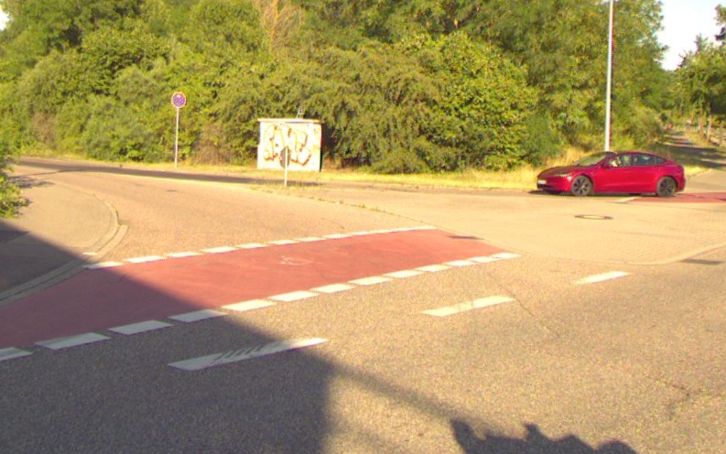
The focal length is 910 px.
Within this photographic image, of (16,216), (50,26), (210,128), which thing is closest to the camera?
(16,216)

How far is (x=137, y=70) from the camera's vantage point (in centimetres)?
4161

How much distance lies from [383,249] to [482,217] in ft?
20.3

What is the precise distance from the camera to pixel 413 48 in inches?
1504

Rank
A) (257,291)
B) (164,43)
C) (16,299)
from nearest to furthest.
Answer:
1. (16,299)
2. (257,291)
3. (164,43)

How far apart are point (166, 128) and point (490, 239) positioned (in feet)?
89.8

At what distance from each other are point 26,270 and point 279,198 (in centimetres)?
1187

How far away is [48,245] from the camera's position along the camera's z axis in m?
11.3

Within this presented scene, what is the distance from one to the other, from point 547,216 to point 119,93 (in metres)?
30.4

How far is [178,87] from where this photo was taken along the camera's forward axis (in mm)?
35339

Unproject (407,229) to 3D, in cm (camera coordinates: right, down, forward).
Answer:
(69, 2, 1563)

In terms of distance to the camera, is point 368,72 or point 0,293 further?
point 368,72

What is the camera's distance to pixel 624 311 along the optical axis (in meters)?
8.96

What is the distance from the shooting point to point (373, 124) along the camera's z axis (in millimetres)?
36140

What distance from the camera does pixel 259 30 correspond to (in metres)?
45.3

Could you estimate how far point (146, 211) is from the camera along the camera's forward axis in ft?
52.9

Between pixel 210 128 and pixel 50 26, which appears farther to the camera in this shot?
pixel 50 26

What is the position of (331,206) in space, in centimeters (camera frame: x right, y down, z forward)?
(-70, -44, 1974)

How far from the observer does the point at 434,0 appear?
45312 mm

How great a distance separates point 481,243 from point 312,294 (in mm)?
5486

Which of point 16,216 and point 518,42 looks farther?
point 518,42

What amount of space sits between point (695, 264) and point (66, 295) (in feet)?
27.3

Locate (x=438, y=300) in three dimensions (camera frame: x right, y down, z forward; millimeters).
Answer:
(684, 670, 9059)
